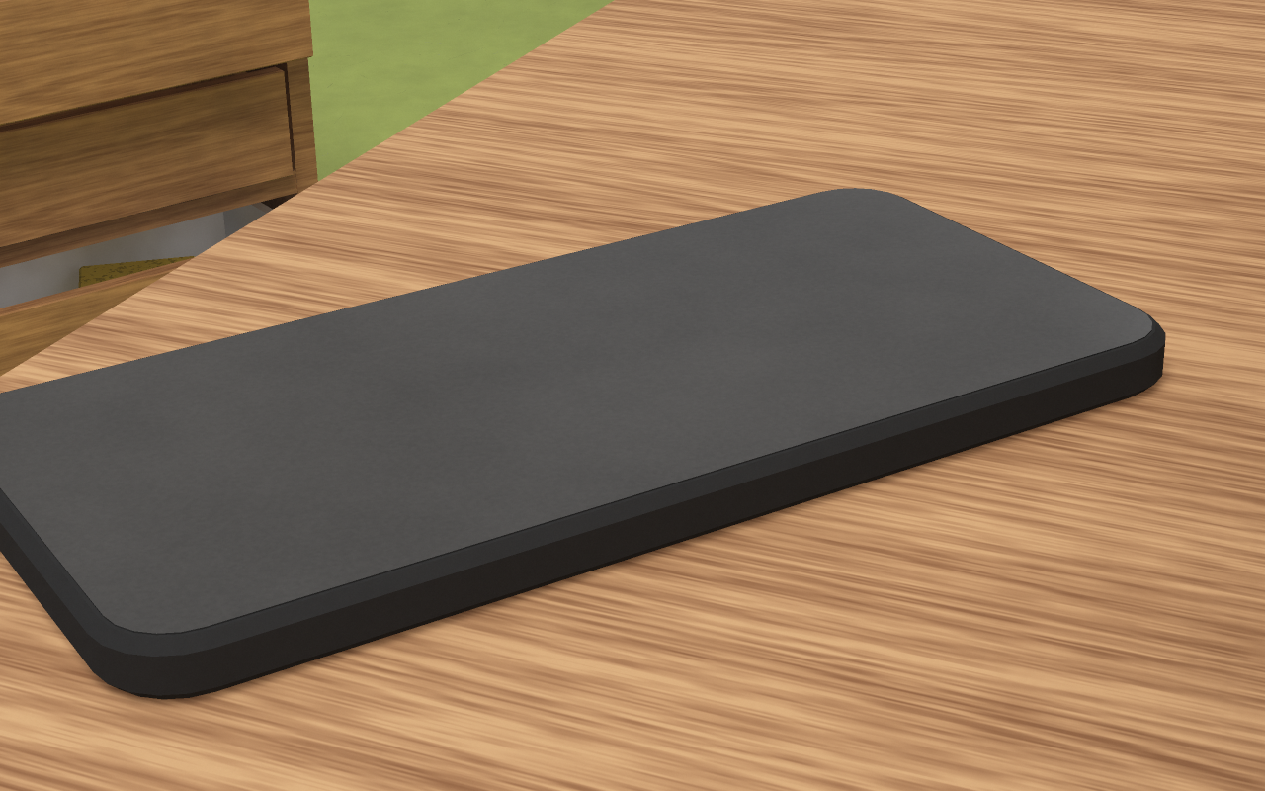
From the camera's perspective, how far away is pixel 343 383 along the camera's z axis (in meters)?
0.31

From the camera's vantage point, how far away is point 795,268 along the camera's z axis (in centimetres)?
34.1

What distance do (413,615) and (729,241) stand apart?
108 millimetres

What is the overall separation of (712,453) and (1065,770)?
68 millimetres

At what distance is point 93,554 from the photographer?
0.27 m

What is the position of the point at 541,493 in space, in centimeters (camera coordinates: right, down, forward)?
(-1.1, 1.2, 27.8)

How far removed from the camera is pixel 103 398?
1.000 feet

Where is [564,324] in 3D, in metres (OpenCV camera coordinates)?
(-0.010, -0.010, 0.324)

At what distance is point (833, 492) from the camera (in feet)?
0.97

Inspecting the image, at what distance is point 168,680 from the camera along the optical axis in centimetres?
25.1

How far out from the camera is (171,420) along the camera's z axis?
29.8cm

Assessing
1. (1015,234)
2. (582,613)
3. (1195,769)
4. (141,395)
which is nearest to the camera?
(1195,769)

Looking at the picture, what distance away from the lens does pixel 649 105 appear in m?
0.44

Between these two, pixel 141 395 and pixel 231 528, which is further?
pixel 141 395

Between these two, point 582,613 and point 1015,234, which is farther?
point 1015,234

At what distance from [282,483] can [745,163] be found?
0.15 meters

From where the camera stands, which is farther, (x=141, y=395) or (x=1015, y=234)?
(x=1015, y=234)

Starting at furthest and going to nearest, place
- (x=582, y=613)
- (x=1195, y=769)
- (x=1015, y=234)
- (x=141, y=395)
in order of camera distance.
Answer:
1. (x=1015, y=234)
2. (x=141, y=395)
3. (x=582, y=613)
4. (x=1195, y=769)

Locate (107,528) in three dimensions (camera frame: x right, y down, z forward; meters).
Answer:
(-0.062, 0.016, 0.272)

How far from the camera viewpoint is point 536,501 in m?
0.28

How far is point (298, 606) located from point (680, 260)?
10.9 centimetres

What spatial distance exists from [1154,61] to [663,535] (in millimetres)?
220

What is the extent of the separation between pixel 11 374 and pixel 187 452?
5.5 centimetres
